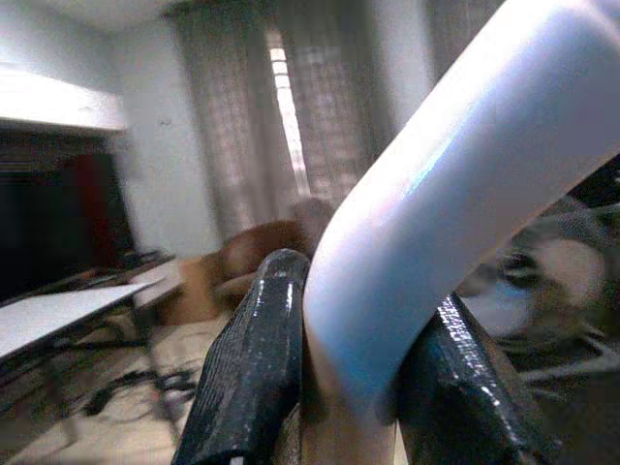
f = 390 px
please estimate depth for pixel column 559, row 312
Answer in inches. 35.2 in
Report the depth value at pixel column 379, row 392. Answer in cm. 6.6 cm
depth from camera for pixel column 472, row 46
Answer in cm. 6.2 cm
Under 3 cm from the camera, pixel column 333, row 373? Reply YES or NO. NO
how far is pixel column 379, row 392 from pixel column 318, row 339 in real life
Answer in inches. 0.6 in
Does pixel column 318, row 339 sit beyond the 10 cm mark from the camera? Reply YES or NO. NO
